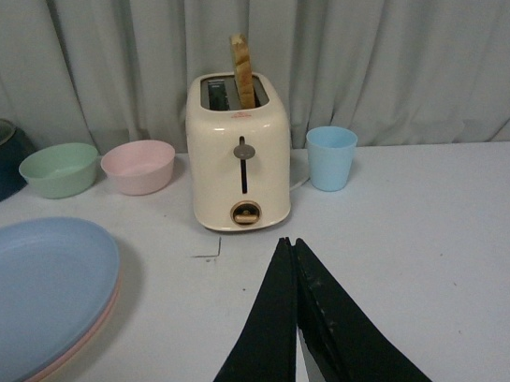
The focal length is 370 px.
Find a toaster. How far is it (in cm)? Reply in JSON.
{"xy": [238, 147], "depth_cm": 41.9}
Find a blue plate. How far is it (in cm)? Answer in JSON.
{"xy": [30, 284], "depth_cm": 43.1}
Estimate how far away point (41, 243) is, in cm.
48.4
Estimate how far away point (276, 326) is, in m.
0.07
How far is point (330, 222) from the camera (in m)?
0.52
